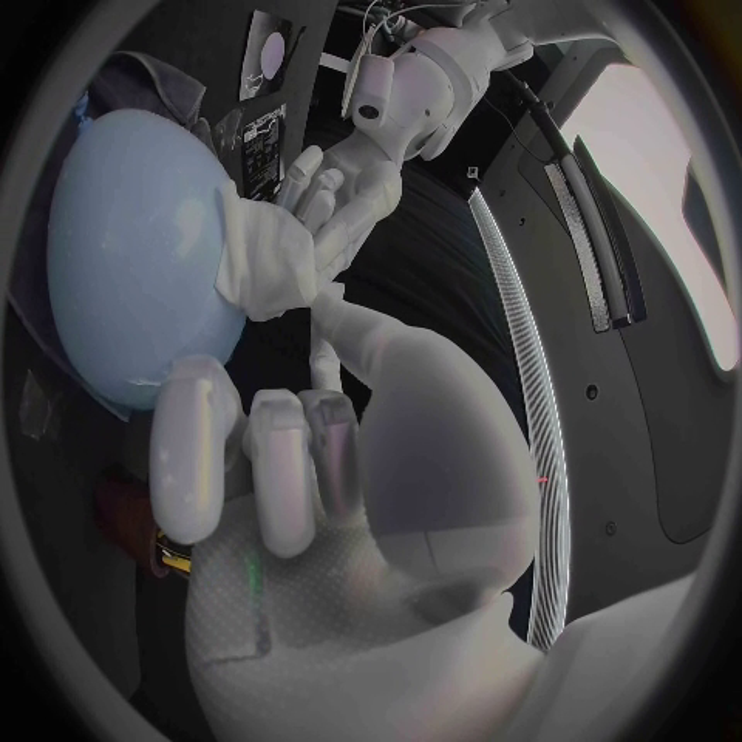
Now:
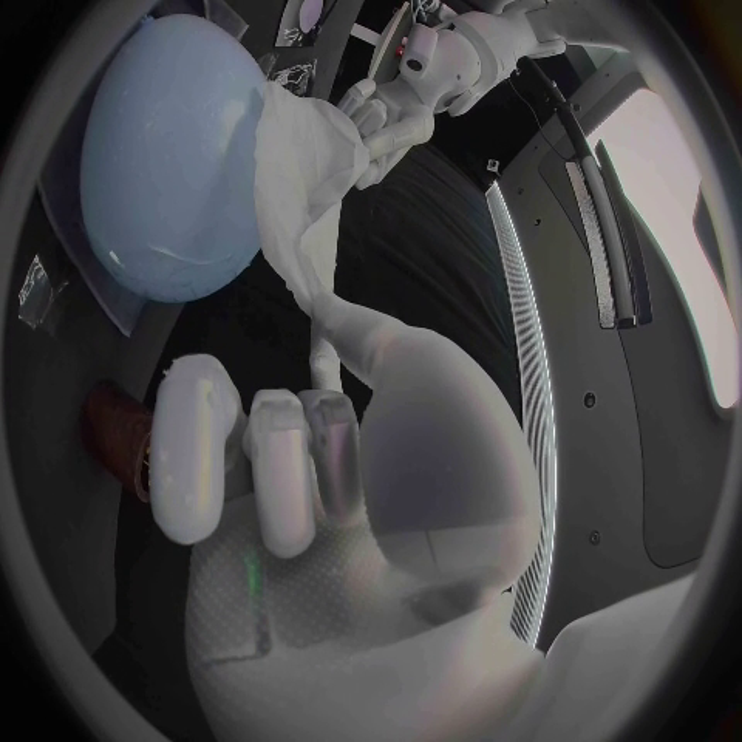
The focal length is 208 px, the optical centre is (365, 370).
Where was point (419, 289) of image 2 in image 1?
[411, 312]
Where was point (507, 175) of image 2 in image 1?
[488, 179]
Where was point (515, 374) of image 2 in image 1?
[515, 378]
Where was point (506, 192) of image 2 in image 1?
[488, 196]
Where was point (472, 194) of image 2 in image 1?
[454, 203]
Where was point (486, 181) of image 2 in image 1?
[467, 189]
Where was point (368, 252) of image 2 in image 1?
[357, 284]
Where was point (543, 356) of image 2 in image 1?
[540, 353]
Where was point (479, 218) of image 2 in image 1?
[464, 227]
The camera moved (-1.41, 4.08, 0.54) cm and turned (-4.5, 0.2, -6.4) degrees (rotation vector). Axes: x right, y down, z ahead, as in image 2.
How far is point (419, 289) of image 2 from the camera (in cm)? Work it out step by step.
Match in image 1: (411, 312)
Lens distortion: too large to triangulate
Depth ~ 107.6 cm
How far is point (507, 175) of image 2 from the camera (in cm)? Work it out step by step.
Match in image 1: (488, 179)
Lens distortion: too large to triangulate
Depth ~ 193.1 cm
